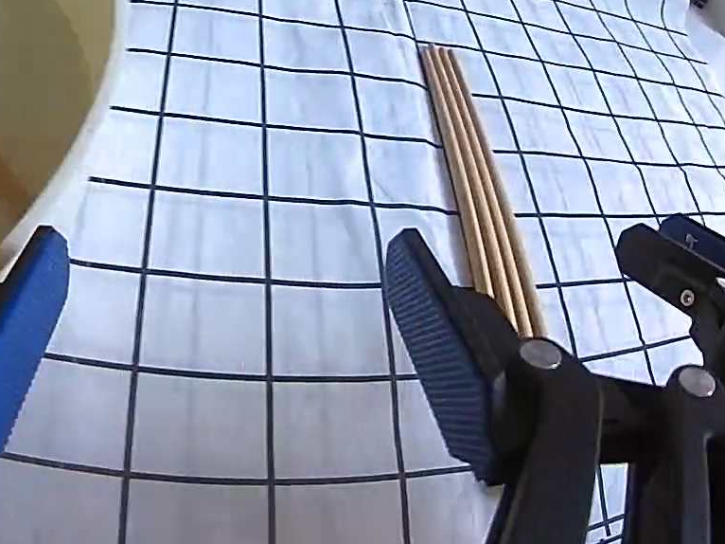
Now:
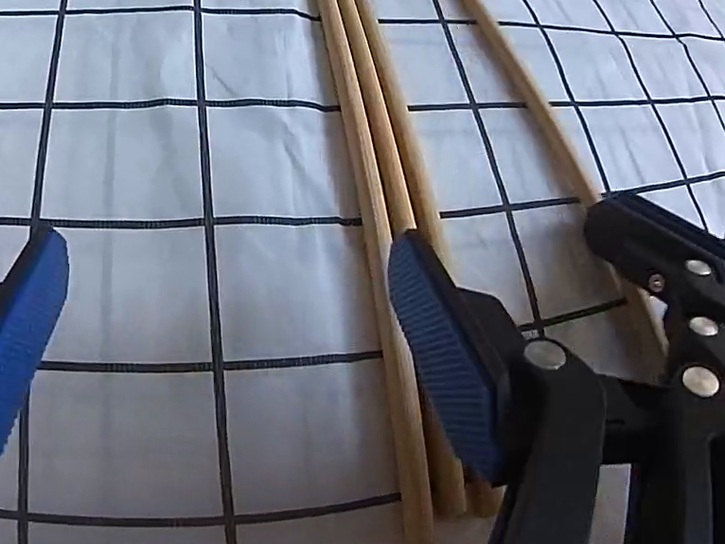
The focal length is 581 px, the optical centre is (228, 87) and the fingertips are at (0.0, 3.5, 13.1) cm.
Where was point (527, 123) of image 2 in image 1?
[571, 229]
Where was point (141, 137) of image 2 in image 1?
[334, 227]
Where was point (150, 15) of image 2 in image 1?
[328, 135]
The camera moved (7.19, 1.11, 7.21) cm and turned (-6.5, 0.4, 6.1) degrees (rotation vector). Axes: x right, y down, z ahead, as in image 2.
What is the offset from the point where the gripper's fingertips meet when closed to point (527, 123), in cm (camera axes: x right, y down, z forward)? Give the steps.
In image 1: (571, 229)
Lens distortion: too large to triangulate
Estimated depth ≈ 18.4 cm
Right of the camera ≈ 10.5 cm
Down from the camera ≈ 1.2 cm
Offset = (right, down, depth) − fingertips = (10.5, 1.2, 18.4) − (0.0, 3.5, 13.1) = (10.5, -2.3, 5.3) cm
Would the fingertips close on that exact spot? no
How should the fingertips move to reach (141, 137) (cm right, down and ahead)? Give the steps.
In image 1: (334, 227)
Lens distortion: small
Without the rotation = (334, 227) rotated by (6.5, -0.4, -6.1) degrees = (338, 147)
Shift in x = 338 − 141 = 197 px
Pixels from centre = 338 − 228 = 110 px
Depth = (focal length × move right − pixels from centre × move ahead) / shift = (581 × 7.19 − 110 × 7.21) / 197 = (4177.39 − 793.1) / 197 = 3384.29 / 197 = 17.2 cm
Right of the camera = (x − centre x) × depth / focal length = (141 − 228) × 17.2 / 581 = -2.6 cm
Down from the camera = (y − centre y) × depth / focal length = (137 − 87) × 17.2 / 581 = 1.5 cm
Offset = (right, down, depth) − fingertips = (-2.6, 1.5, 17.2) − (0.0, 3.5, 13.1) = (-2.6, -2.0, 4.1) cm
Would the fingertips close on that exact spot? no
